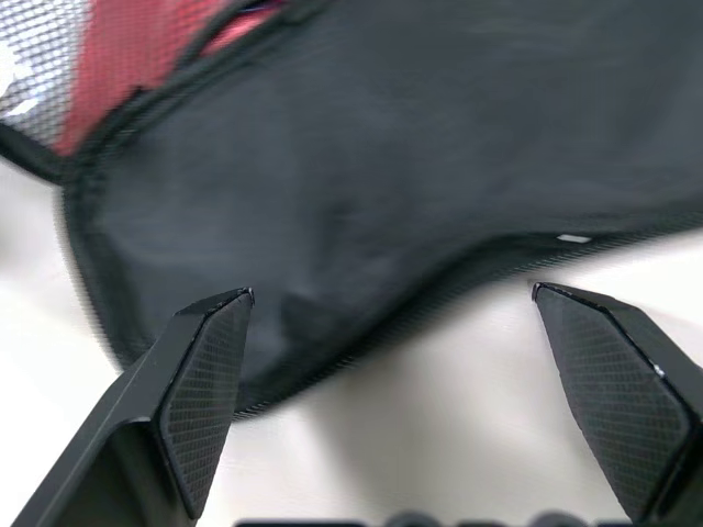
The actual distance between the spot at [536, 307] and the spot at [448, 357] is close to 24 mm.
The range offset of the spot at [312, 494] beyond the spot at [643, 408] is 43 mm.
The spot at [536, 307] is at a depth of 104 mm.
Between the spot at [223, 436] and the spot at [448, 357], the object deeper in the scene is the spot at [448, 357].
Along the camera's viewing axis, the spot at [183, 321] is 77 mm out.
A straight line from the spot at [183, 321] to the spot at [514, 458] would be 80 mm long.
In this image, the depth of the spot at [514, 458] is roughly 101 mm.
